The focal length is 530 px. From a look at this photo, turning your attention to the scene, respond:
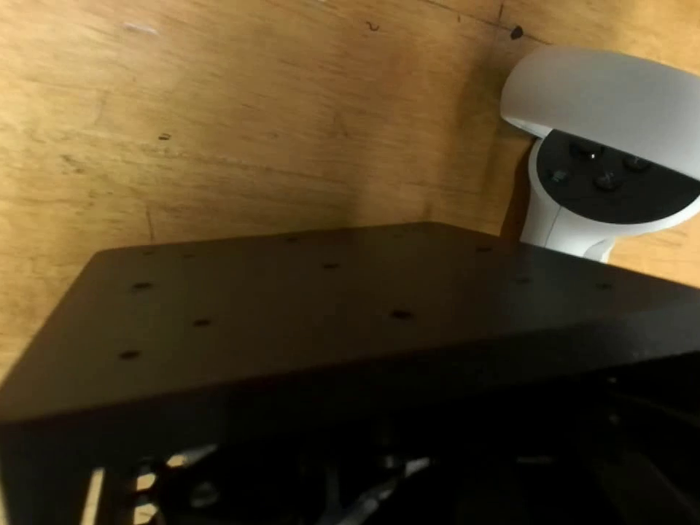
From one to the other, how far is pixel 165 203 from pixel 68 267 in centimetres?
4.0

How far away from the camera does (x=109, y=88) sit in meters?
0.185

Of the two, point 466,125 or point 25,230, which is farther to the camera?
point 466,125

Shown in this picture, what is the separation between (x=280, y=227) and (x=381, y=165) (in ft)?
0.160

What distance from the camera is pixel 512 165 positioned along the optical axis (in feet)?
0.786

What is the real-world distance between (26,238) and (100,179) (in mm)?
32

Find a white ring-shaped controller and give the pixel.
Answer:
(643, 109)

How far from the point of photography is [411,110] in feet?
0.721

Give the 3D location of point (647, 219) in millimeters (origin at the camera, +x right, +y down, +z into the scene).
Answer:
(113, -16, 201)

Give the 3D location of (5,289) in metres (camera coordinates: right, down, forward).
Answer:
(-0.119, 0.009, 0.187)

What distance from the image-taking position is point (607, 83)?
0.163 meters

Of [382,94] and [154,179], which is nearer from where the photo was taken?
[154,179]

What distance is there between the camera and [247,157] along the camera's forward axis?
0.203m

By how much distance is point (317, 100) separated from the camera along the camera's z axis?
0.207 meters

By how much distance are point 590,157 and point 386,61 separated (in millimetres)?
94

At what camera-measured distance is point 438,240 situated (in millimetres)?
186

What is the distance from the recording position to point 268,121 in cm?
20.3

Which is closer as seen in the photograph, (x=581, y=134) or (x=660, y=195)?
(x=581, y=134)
